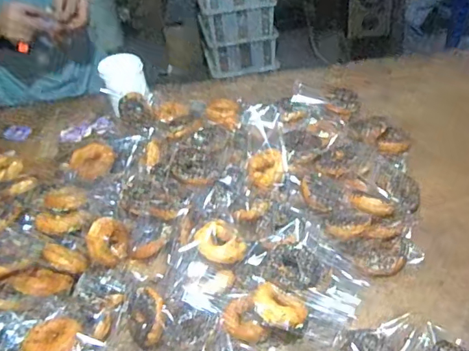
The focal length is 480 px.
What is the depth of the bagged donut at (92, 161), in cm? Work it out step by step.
Endpoints: (68, 160), (114, 160)
True size: about 9.9 cm
Size in pixels = 114 - 68 = 46 px
Distance = focal length * true size / size in pixels = 480 * 9.9 / 46 = 103.3 cm
